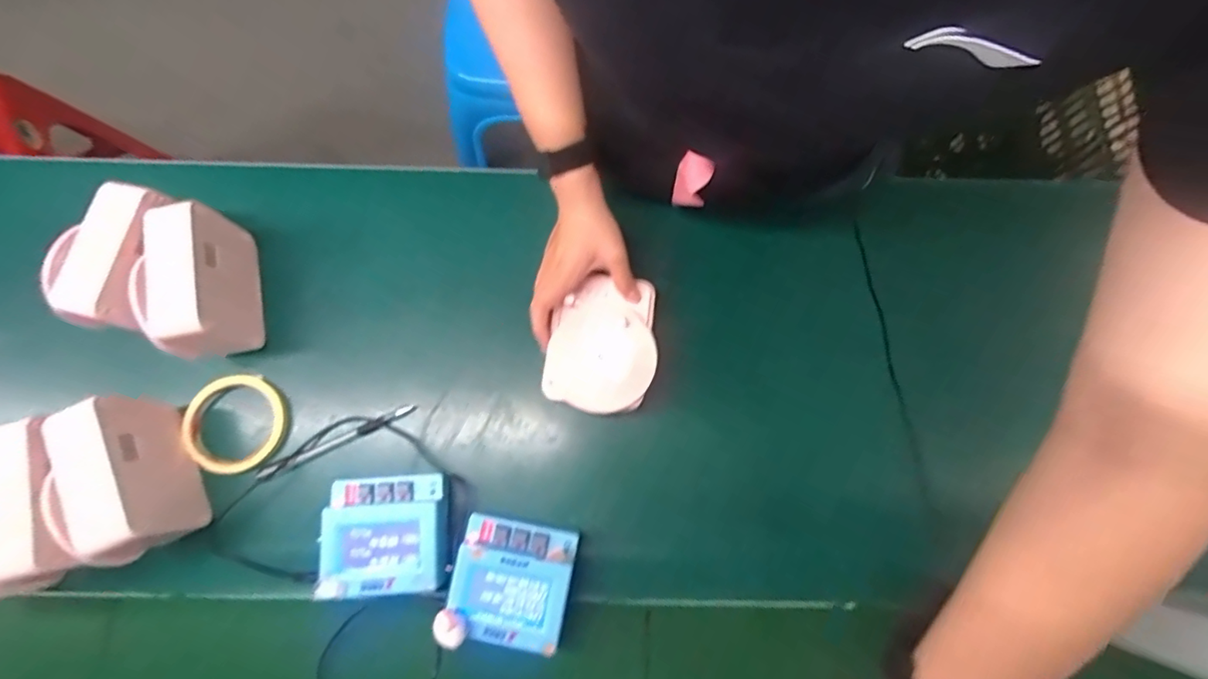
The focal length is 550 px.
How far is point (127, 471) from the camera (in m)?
0.449
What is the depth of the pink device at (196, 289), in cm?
52.5
